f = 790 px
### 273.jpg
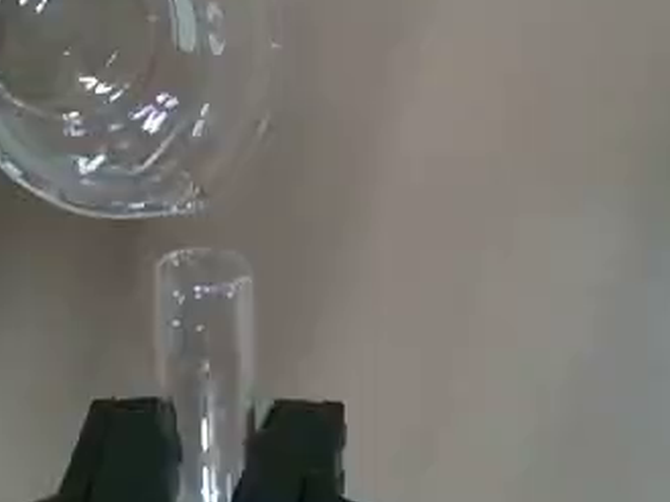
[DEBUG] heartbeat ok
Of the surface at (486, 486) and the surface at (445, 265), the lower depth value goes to the surface at (445, 265).
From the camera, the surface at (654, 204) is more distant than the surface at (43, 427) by 11.4 centimetres.
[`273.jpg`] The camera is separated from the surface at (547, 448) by 42.5 centimetres.
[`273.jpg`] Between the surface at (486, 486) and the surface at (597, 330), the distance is 9.7 centimetres.
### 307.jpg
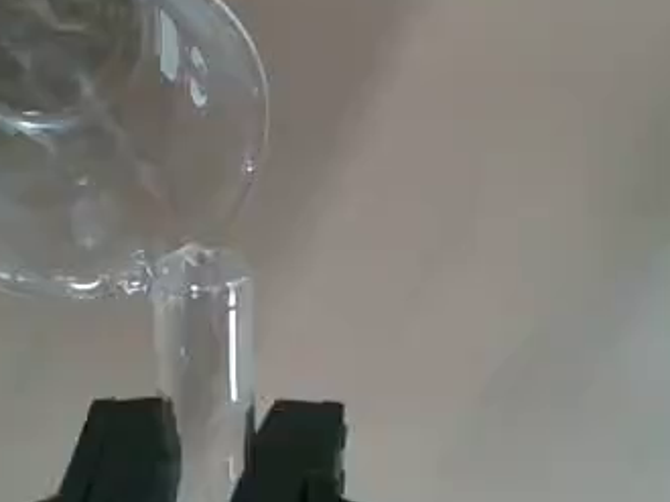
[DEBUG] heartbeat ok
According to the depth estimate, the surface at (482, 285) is 36.7 centimetres from the camera.
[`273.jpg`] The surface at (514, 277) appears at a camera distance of 38.0 centimetres.
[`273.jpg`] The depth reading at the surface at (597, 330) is 41.6 centimetres.
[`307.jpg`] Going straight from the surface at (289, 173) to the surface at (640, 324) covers 23.6 centimetres.
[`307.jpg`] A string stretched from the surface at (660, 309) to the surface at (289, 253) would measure 22.9 centimetres.
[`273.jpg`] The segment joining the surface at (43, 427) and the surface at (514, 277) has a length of 21.9 centimetres.
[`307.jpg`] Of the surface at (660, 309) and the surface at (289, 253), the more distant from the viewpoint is the surface at (660, 309).
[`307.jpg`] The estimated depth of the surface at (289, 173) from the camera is 29.2 centimetres.
